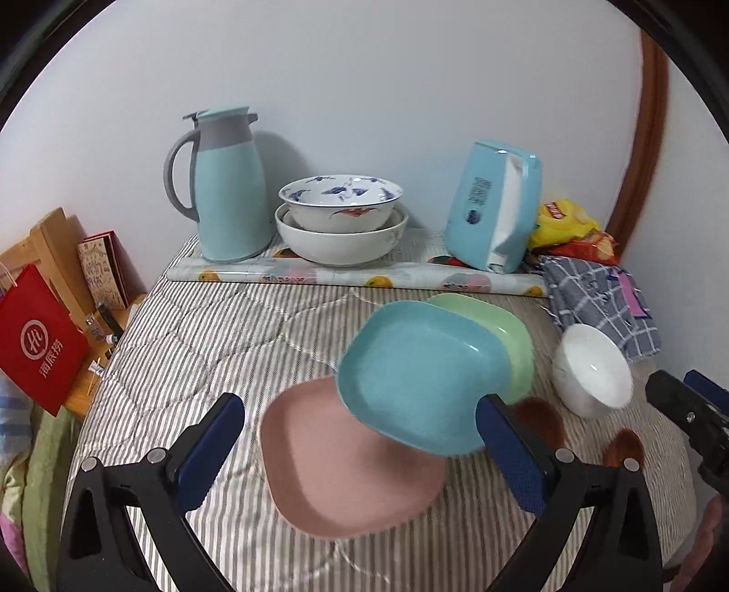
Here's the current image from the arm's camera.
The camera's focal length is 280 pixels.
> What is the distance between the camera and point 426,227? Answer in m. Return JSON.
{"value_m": 0.533}
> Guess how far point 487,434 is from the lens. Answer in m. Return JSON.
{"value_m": 0.096}
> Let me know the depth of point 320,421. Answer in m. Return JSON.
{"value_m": 0.243}
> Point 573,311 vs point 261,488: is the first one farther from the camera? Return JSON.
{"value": true}
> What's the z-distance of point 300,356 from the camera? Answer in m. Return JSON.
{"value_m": 0.302}
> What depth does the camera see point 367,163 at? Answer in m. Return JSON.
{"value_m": 0.444}
